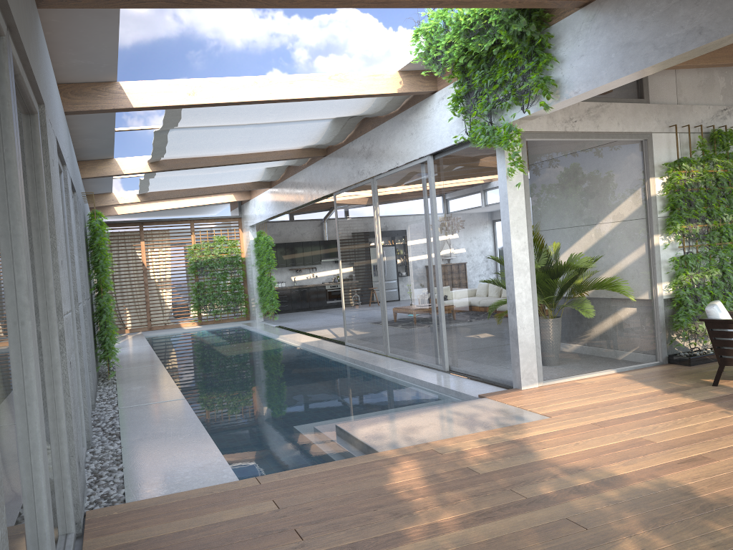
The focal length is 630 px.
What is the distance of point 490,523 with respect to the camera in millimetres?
3351

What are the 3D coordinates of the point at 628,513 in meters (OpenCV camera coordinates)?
(1.38, 1.26, 3.34)

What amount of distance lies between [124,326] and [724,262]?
15630mm

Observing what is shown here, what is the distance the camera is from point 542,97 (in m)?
5.69

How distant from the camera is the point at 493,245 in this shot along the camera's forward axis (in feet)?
22.8

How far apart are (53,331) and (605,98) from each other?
6.01 meters

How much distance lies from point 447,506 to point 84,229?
7.44m

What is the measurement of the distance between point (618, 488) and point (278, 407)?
410 cm

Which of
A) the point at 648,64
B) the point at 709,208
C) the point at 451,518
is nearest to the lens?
the point at 451,518

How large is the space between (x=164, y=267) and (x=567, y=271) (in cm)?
1386

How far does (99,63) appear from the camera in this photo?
5.71m

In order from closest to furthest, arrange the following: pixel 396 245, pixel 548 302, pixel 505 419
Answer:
pixel 505 419
pixel 548 302
pixel 396 245

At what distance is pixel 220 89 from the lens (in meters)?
6.67

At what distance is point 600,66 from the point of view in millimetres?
5153

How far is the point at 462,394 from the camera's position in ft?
22.1

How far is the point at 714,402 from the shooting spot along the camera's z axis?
5.45 metres

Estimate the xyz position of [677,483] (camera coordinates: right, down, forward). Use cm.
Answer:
(181, 122, 370)

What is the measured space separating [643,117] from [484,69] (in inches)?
82.9

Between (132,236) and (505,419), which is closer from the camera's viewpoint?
(505,419)

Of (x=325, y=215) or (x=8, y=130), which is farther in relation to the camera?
(x=325, y=215)

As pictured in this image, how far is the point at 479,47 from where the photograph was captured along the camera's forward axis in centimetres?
601

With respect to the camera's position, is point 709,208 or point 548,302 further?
point 709,208

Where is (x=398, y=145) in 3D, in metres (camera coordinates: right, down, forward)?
(0.44, -1.78, 8.71)
